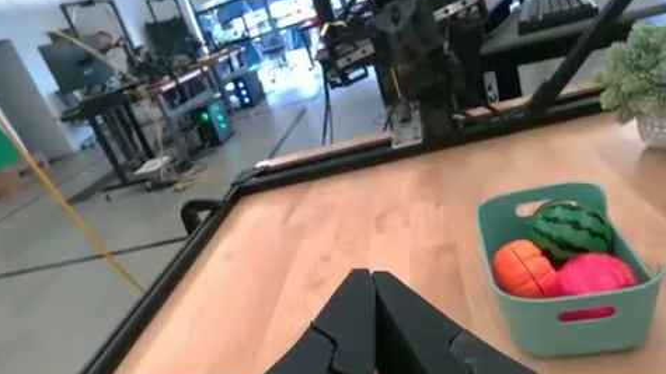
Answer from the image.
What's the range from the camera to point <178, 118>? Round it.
Its depth is about 4.7 m.
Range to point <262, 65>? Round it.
Its depth is about 5.2 m.
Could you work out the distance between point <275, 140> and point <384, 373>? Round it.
It comes to 4.5 m.
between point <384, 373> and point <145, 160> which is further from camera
Point <145, 160> sits farther back.
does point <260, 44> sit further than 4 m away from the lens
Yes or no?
yes
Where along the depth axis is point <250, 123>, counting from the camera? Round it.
Approximately 5.3 m.
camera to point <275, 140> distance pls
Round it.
Estimated at 4.5 m.
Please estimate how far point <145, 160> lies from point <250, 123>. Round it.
~1.2 m
